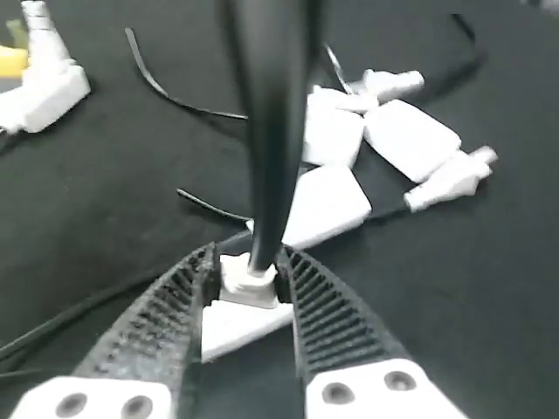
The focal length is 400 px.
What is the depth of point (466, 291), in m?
0.191
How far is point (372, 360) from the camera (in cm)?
8.3
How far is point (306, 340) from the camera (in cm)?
8.9
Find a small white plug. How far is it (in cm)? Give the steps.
Position in the image: (457, 178)
Edge pixels: (418, 211), (492, 151)
Apparent size = √((492 − 418)² + (211 − 151)²) = 95 px
Real size ≈ 5.5 cm
Distance from the camera = focal length × real size ÷ apparent size = 400 × 5.5 ÷ 95 = 23.2 cm
